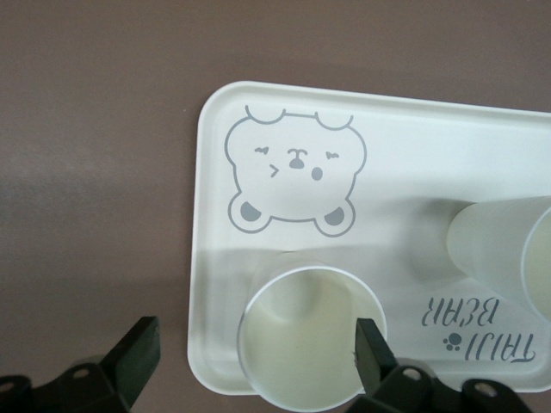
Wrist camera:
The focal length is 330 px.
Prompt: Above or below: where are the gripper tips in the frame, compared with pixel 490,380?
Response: Above

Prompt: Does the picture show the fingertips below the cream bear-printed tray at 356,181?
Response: Yes

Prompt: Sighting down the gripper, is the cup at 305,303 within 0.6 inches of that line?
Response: No

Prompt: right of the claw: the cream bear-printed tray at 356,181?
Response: Yes

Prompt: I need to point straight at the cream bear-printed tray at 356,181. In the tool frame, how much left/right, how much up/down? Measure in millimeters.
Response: Right: 69 millimeters; up: 76 millimeters

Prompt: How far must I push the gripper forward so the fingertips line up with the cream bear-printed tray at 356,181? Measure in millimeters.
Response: Approx. 92 millimeters

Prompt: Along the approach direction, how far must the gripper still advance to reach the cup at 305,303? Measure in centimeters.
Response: Approx. 8.6 centimeters

